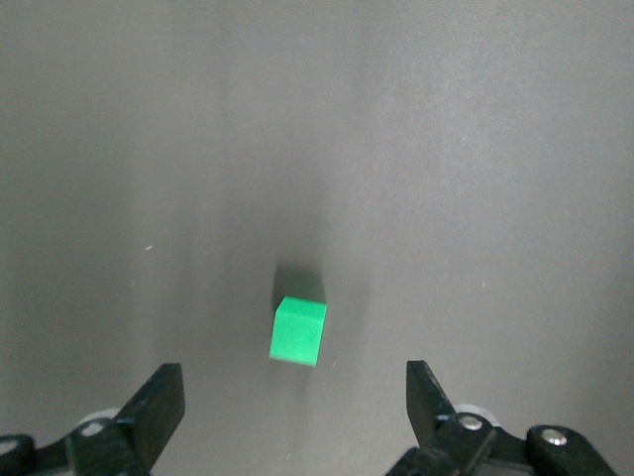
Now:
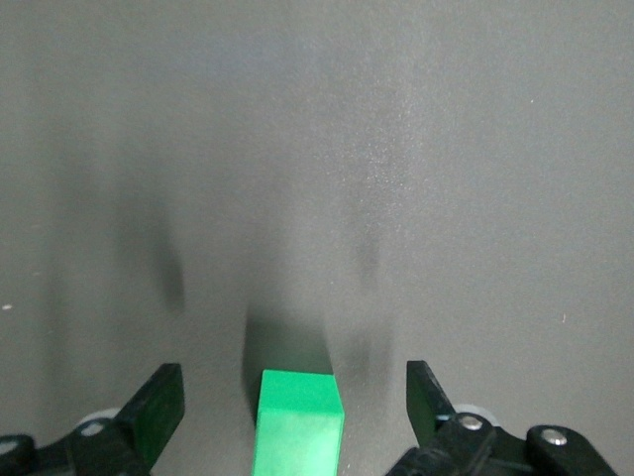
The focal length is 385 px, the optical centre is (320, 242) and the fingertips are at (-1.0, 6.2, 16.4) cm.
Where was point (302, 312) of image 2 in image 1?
[309, 263]
